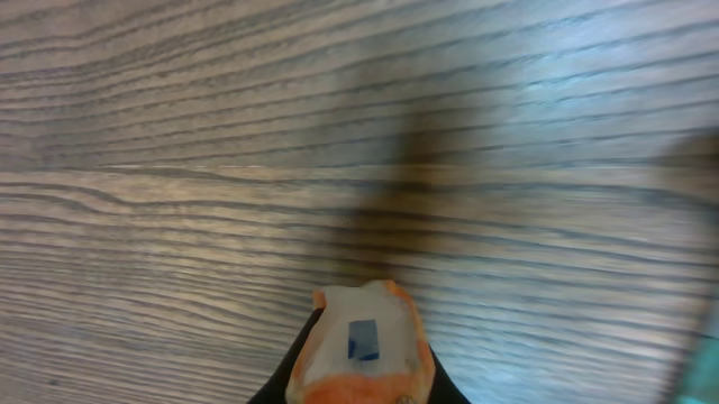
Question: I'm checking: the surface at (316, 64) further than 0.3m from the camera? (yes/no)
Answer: No.

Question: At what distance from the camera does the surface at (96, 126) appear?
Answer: 0.144m.

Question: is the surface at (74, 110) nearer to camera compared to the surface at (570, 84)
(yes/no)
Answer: No.

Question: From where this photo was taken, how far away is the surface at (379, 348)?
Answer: 0.075m.

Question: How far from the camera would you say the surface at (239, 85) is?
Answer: 0.125m.

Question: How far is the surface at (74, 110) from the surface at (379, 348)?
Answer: 0.153m.

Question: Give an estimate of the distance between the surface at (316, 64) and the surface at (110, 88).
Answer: 0.084m.

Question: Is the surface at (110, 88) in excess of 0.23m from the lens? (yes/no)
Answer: No.

